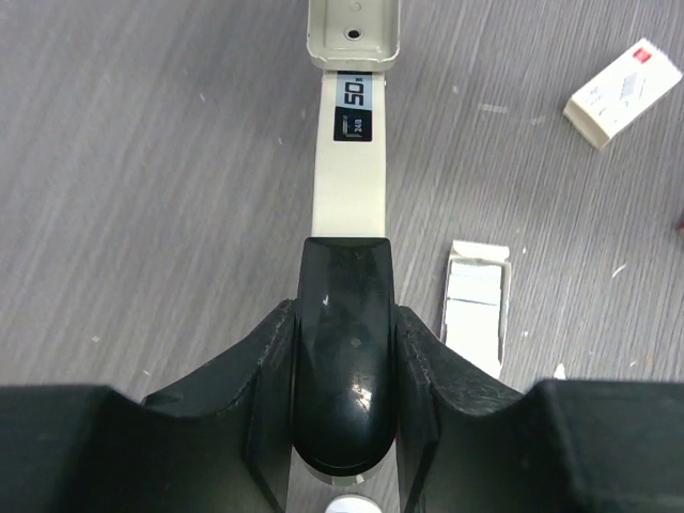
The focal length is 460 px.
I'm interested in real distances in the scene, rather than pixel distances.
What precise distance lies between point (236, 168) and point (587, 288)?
0.207 m

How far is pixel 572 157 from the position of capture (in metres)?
0.258

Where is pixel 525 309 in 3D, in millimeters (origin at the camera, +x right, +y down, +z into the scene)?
(98, 28, 244)

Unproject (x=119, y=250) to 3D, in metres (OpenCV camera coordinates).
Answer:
(-0.129, -0.003, 0.268)

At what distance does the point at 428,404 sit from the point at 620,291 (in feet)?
0.691

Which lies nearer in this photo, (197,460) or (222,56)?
(197,460)

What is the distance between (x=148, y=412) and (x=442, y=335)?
0.681 ft

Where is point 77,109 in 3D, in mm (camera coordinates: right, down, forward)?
(-164, -91, 289)

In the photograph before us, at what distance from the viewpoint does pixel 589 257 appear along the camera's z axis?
0.809ft

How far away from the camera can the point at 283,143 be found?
0.273m

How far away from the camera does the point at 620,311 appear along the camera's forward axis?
0.240 m

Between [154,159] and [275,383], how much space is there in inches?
8.61

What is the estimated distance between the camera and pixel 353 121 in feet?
0.532

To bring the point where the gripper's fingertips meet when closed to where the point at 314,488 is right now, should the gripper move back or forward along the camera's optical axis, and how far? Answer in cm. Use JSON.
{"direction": "forward", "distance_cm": 8.6}

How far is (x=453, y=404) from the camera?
6.6 cm

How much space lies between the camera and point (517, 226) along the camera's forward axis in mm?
253

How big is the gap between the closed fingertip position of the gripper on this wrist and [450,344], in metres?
0.101

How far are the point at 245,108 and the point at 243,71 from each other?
0.025 meters

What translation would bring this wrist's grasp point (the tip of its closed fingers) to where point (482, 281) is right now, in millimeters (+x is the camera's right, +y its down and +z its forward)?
(73, -6, 89)

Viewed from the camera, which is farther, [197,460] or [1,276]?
[1,276]

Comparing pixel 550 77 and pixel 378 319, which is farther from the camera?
pixel 550 77

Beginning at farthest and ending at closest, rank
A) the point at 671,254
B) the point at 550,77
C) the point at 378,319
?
the point at 550,77
the point at 671,254
the point at 378,319

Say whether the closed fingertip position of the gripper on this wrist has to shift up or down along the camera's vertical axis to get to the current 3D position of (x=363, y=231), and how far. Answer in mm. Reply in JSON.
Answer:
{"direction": "up", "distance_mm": 27}

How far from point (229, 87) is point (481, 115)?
0.501 feet

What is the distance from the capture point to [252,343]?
0.106 m

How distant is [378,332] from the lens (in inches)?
4.90

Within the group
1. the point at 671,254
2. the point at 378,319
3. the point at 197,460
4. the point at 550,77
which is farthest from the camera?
the point at 550,77
